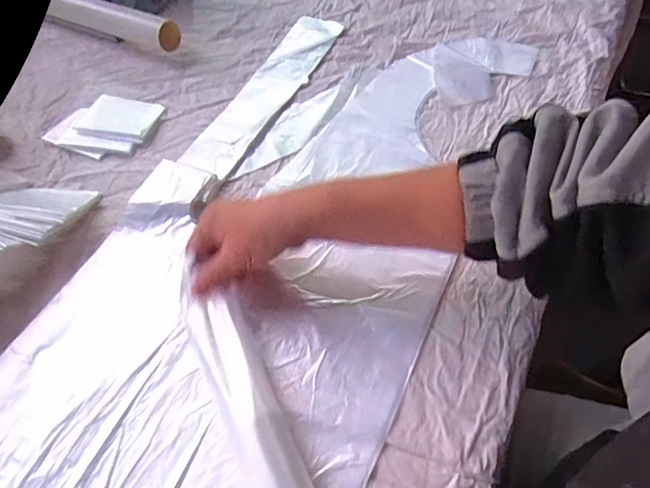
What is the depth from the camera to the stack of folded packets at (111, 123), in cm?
53.6
